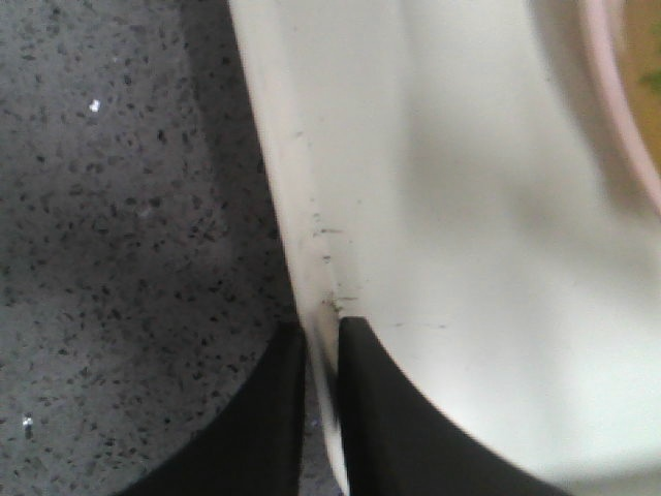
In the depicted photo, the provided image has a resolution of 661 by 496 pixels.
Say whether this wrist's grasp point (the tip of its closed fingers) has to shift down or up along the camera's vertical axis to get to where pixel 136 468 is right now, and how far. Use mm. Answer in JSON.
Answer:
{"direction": "down", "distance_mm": 34}

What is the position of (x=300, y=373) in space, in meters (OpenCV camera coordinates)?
(-0.003, 0.026, 0.090)

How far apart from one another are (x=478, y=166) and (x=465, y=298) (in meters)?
0.033

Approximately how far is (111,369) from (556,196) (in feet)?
0.396

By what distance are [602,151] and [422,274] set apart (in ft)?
0.171

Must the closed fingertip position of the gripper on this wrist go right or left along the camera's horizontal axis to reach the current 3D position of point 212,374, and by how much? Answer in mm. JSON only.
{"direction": "left", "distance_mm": 28}

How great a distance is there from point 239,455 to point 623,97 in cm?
11.3

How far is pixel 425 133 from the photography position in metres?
0.126

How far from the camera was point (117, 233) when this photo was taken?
13.0cm

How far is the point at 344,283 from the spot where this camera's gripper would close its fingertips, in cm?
1.9

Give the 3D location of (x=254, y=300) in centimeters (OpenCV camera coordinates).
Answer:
(-1.7, 2.0, 13.0)

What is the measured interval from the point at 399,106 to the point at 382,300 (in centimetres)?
4.9

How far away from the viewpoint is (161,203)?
0.423 ft

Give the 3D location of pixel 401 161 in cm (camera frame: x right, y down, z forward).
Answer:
(2.0, -1.5, 12.7)

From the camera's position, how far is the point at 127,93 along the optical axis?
0.418 ft

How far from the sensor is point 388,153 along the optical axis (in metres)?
0.127

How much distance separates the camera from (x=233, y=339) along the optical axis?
0.131 meters

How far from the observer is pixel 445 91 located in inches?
4.93

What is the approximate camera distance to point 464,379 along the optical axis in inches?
5.19

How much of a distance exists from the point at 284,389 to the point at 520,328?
7.3 cm

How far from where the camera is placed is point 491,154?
12.6cm

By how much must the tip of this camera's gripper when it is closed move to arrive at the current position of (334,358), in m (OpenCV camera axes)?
(0.004, 0.005, 0.011)
